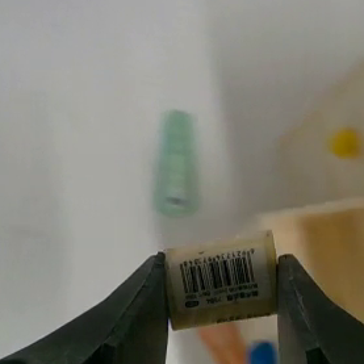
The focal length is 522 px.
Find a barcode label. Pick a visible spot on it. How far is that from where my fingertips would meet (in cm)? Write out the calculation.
Where the fingertips would meet: pixel (224, 266), depth ≈ 14.9 cm
Barcode label: pixel (224, 279), depth ≈ 13.4 cm
Forward = object depth - fingertip depth = 13.4 - 14.9 = -1.5 cm
Right of the fingertips ≈ 0.0 cm
Down from the fingertips ≈ 0.1 cm
Total distance = √(forward² + right² + down²) = √((-1.5)² + 0.0² + 0.1²) = 1.5 cm
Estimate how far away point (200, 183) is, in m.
0.415
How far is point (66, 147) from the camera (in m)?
0.389
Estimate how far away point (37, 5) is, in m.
0.403
